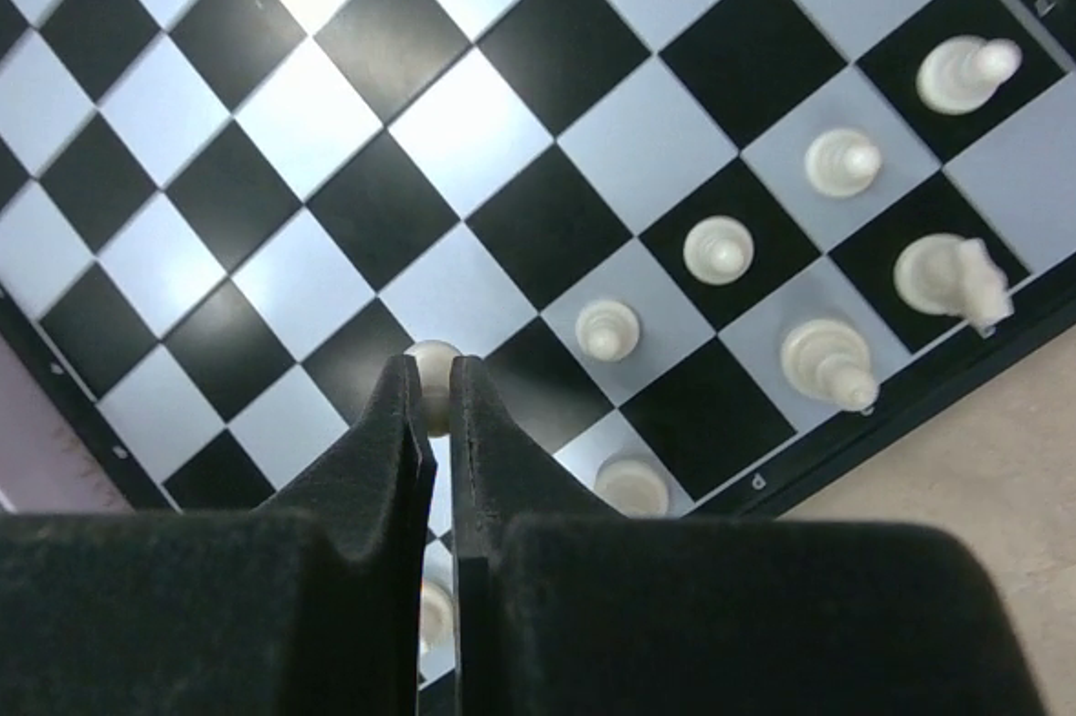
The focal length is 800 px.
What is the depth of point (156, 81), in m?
0.23
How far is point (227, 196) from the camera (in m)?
0.23
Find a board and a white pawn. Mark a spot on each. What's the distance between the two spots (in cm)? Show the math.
Board: pixel (298, 103), depth ≈ 21.6 cm
White pawn: pixel (965, 68), depth ≈ 16.6 cm
Difference in the image plane ≈ 15.0 cm
Depth difference = 21.6 - 16.6 = 5.0 cm
Distance = sqrt(difference in the image plane^2 + depth difference^2) = sqrt(15.0^2 + 5.0^2) = 15.8 cm
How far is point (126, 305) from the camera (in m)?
0.24
